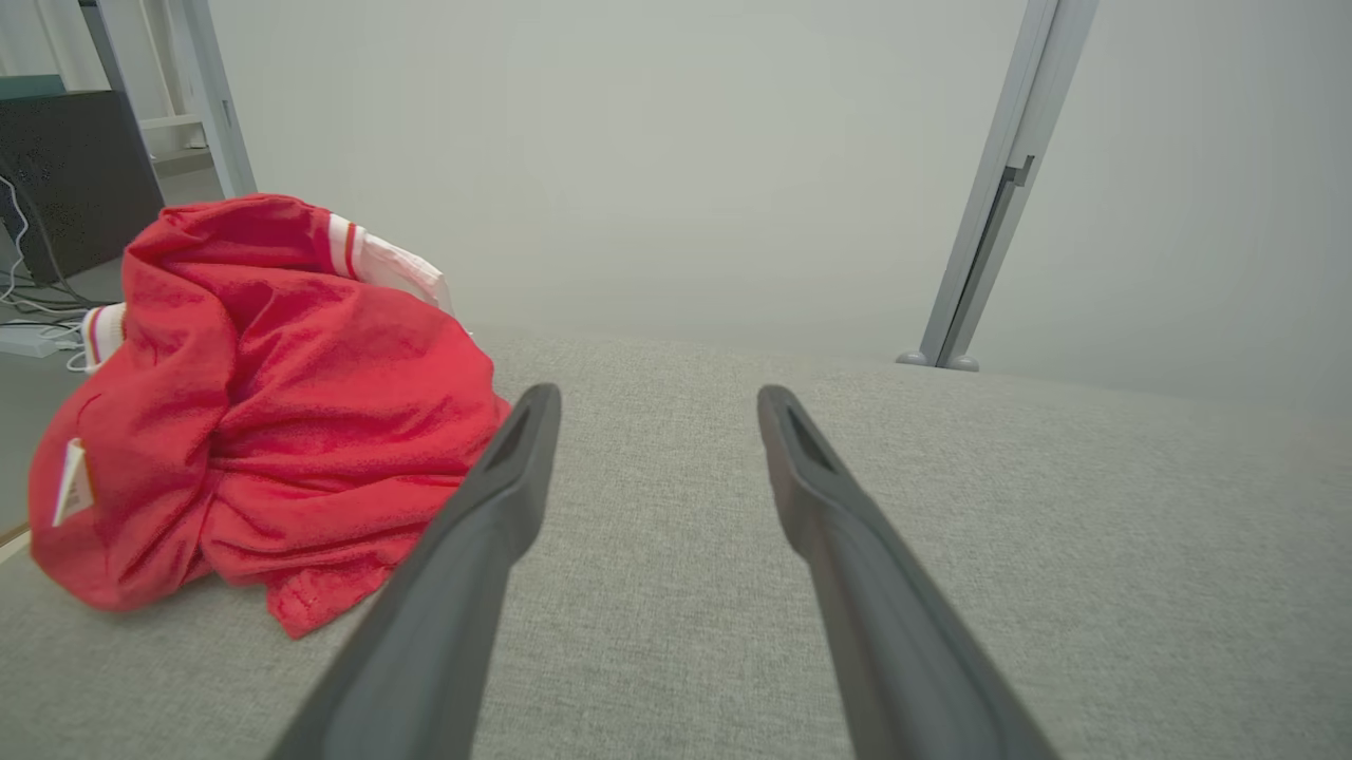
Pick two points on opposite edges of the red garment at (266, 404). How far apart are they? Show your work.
Real size ~ 15.9 cm
Opposite edges: (126, 609), (352, 280)
Size in the image = sqrt((352 - 126)**2 + (609 - 280)**2) = 399 px
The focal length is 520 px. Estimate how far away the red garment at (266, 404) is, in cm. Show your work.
Distance from the camera = focal length * real size / size in the image = 520 * 15.9 / 399 = 20.7 cm
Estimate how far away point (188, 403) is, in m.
0.203
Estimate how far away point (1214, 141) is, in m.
0.534
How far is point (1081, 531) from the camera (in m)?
0.257
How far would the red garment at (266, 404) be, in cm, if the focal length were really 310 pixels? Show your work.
Distance from the camera = focal length * real size / size in the image = 310 * 15.9 / 399 = 12.4 cm
